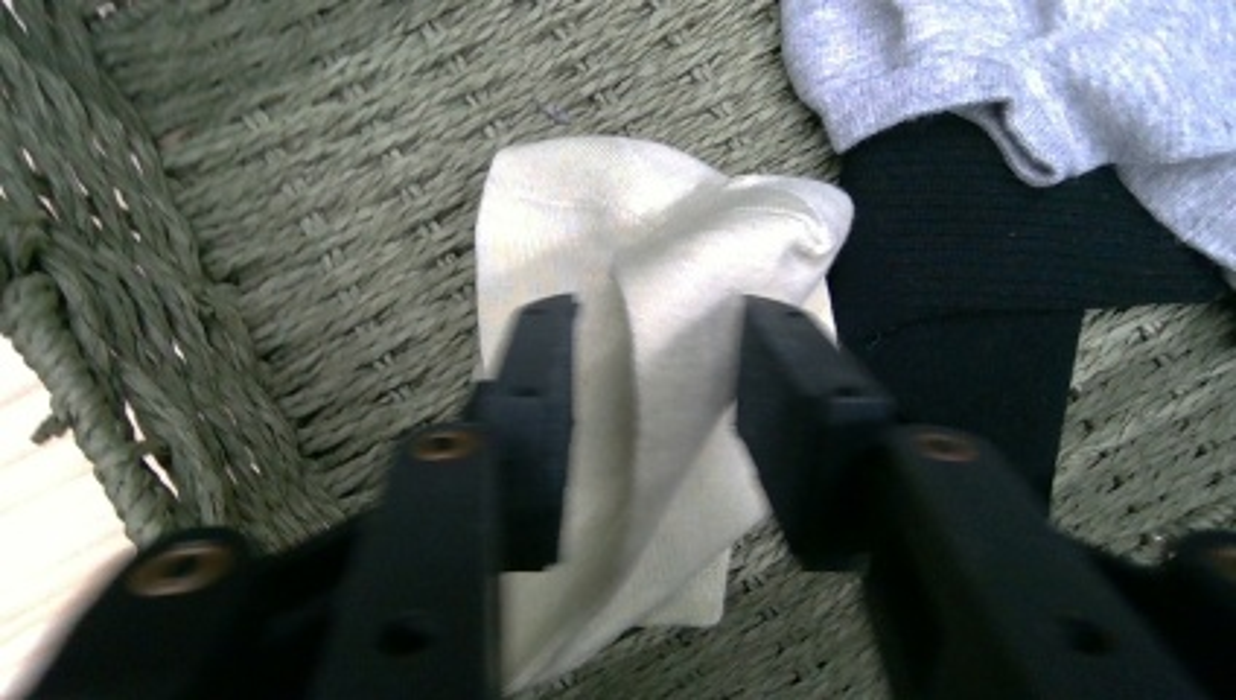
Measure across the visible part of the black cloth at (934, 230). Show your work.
Real span ~ 7.5 cm
Edges: (847, 155), (1075, 350)
Apparent span = sqrt((1075 - 847)**2 + (350 - 155)**2) = 300 px
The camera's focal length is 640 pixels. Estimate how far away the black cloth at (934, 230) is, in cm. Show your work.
Distance = focal length * real span / apparent span = 640 * 7.5 / 300 = 16.0 cm
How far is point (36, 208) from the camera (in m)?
0.106
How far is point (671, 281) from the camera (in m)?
0.108
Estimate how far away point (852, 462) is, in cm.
7.9
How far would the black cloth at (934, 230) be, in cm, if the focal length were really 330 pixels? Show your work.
Distance = focal length * real span / apparent span = 330 * 7.5 / 300 = 8.2 cm
